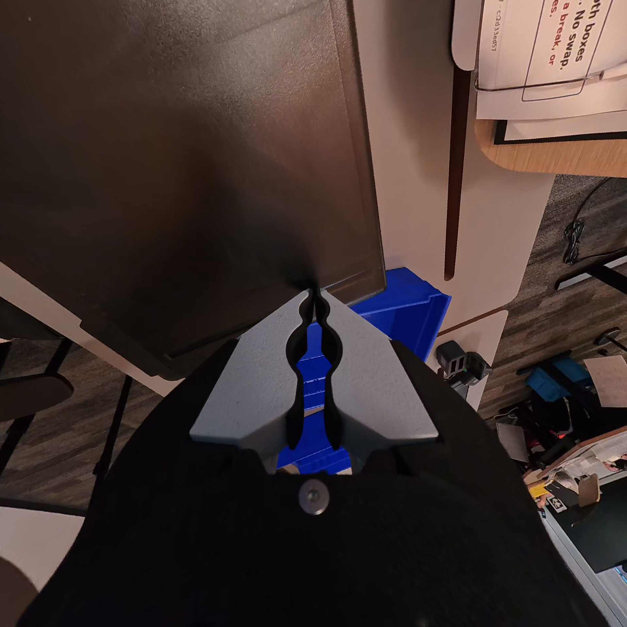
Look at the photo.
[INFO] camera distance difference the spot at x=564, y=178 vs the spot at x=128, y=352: 1145 mm
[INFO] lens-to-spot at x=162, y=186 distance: 102 mm
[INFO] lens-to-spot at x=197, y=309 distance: 143 mm
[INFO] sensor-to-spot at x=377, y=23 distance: 244 mm
